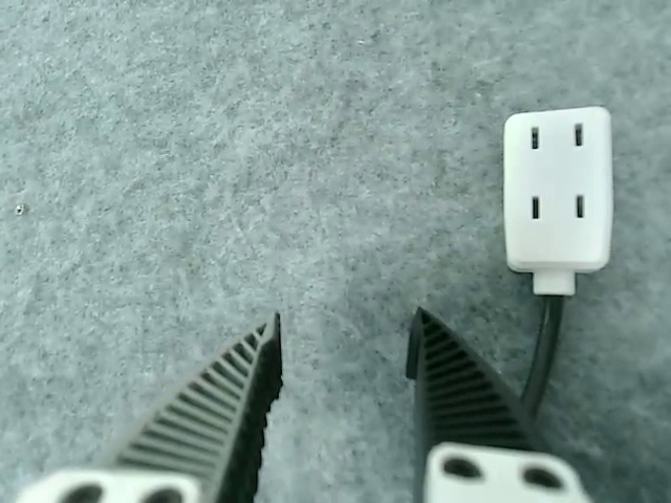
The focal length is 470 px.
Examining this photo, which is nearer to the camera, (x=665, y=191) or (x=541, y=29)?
(x=665, y=191)

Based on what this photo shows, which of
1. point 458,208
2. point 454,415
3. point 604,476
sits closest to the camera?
point 454,415

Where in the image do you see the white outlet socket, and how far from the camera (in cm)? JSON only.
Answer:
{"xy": [556, 189], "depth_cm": 14.1}

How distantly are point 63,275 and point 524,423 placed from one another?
0.634ft

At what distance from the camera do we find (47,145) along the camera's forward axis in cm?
23.3

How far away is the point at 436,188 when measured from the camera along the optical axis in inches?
6.85

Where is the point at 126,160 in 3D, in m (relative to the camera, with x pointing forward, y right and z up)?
(0.216, -0.094, 0.042)

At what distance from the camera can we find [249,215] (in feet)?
0.627

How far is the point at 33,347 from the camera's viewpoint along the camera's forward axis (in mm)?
198

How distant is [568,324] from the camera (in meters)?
0.149

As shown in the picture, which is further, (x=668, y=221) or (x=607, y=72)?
(x=607, y=72)

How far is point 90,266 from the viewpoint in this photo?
203 mm

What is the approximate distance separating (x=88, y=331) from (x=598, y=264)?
0.614 ft

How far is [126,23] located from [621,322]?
0.260 metres

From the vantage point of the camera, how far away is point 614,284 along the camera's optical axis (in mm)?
149

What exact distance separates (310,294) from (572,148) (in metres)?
0.098

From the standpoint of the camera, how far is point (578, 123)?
0.463ft

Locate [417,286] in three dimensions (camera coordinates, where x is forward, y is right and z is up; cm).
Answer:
(16.5, 2.9, -1.2)
